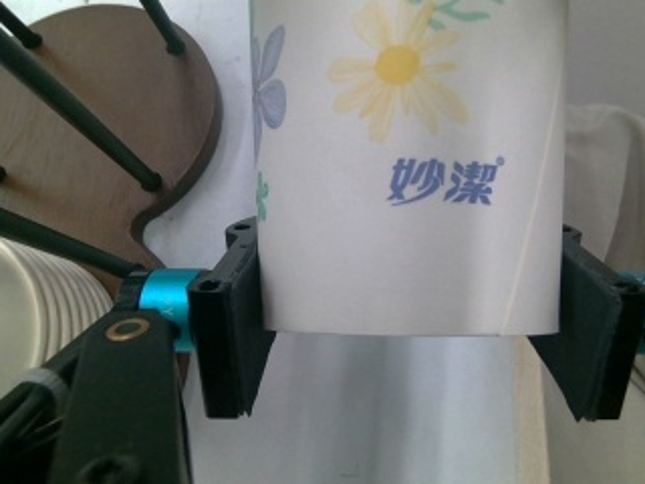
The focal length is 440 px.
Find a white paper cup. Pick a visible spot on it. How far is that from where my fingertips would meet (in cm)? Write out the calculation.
Where the fingertips would meet: at (396, 270), depth ≈ 11.4 cm
White paper cup: at (410, 87), depth ≈ 5.4 cm
Ahead = object depth − fingertip depth = 5.4 − 11.4 = -6.0 cm
Right of the fingertips ≈ -0.3 cm
Down from the fingertips ≈ -2.6 cm
Distance = √(ahead² + right² + down²) = √((-6.0)² + (-0.3)² + (-2.6)²) = 6.5 cm
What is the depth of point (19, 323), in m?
0.112
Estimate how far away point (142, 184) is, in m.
0.170
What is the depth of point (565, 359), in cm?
7.3
